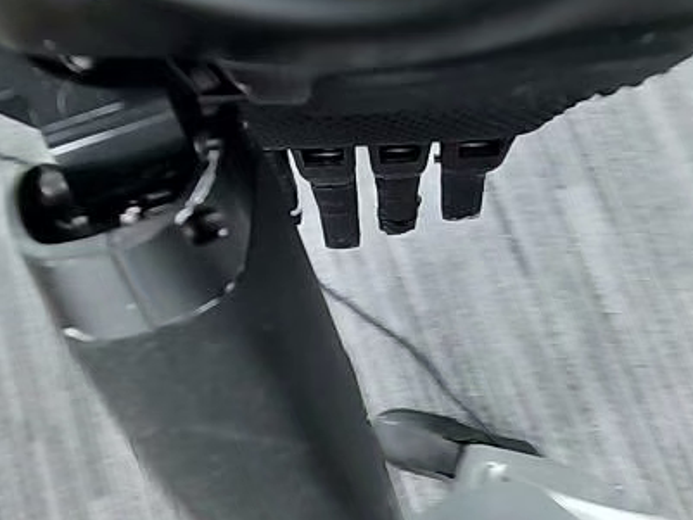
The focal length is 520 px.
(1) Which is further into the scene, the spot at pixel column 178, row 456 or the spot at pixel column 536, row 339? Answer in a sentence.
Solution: Between the spot at pixel column 178, row 456 and the spot at pixel column 536, row 339, the one lying at greater depth is the spot at pixel column 536, row 339.
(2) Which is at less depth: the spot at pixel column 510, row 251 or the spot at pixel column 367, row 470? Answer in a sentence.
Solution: Of the spot at pixel column 510, row 251 and the spot at pixel column 367, row 470, the camera is closer to the spot at pixel column 367, row 470.
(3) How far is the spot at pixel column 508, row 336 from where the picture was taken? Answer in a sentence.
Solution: The picture puts the spot at pixel column 508, row 336 at a depth of 560 millimetres.
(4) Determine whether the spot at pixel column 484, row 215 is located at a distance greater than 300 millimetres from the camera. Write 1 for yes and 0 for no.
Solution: 1
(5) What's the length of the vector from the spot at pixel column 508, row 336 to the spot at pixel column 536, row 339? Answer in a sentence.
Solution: The spot at pixel column 508, row 336 and the spot at pixel column 536, row 339 are 28 millimetres apart.
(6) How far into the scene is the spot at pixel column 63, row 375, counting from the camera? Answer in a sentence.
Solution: The camera depth at the spot at pixel column 63, row 375 is 634 millimetres.
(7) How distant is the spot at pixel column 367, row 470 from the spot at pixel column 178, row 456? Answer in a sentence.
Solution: The Euclidean distance from the spot at pixel column 178, row 456 to the spot at pixel column 367, row 470 measures 31 millimetres.
